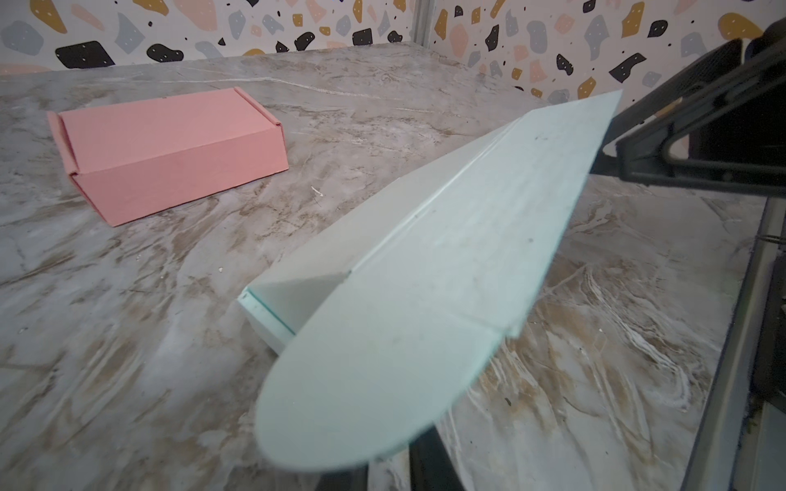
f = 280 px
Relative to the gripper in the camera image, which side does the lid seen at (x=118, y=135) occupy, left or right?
left
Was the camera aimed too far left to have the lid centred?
no
